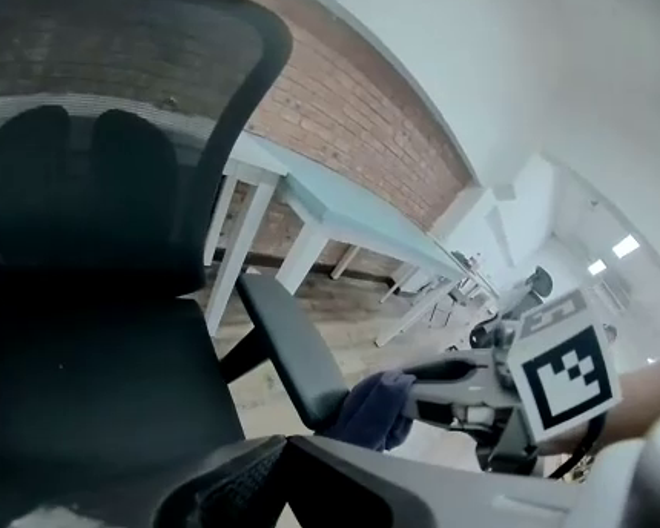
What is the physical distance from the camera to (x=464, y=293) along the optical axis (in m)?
2.34

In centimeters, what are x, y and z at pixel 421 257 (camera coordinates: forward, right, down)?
(85.7, 33.1, -3.2)

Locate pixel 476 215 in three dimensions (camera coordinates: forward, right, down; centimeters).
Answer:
(224.3, 144.2, -52.1)

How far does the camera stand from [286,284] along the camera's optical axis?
61.3 cm

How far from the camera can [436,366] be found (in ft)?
0.70

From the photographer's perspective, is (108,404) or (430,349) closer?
(108,404)

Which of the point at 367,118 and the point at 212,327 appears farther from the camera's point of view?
the point at 367,118

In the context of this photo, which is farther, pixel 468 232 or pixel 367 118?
pixel 468 232

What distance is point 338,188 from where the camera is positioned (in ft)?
2.79

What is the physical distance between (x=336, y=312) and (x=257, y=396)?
3.024ft

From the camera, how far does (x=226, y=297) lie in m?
0.78

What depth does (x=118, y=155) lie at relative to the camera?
9.43 inches

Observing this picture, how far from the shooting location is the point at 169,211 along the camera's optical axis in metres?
0.32

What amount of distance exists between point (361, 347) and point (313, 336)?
4.161 feet

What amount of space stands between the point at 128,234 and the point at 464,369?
1.564 ft

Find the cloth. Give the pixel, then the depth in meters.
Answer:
(372, 412), 0.178 meters

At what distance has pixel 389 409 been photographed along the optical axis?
0.579 feet

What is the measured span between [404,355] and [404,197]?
1.21 m
